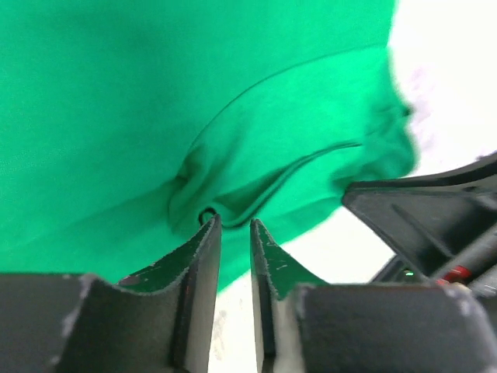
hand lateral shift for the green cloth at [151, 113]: 4.1 centimeters to the left.
